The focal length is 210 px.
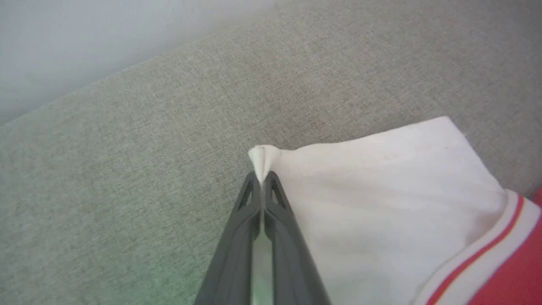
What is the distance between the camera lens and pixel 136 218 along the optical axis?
0.349ft

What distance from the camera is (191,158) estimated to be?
0.120 meters

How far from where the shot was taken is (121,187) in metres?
0.113

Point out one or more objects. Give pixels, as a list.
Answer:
- sleeve [381, 190]

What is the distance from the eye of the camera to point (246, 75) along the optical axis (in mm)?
147

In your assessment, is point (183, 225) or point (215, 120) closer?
point (183, 225)

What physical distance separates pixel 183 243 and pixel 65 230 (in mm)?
63

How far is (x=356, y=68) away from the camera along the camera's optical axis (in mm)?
153

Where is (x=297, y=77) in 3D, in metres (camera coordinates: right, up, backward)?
(0.019, 0.049, -0.148)

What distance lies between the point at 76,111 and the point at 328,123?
16.4 centimetres

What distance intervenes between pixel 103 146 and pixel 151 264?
0.245 feet

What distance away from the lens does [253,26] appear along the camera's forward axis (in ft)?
0.558

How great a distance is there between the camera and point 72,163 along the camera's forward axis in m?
0.117

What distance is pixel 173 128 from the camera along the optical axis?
128 mm

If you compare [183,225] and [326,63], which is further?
[326,63]

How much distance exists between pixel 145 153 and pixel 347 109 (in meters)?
0.128

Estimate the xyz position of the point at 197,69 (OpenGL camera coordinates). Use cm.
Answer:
(-5.2, 5.5, -14.9)

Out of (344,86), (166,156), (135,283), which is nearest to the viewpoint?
(135,283)
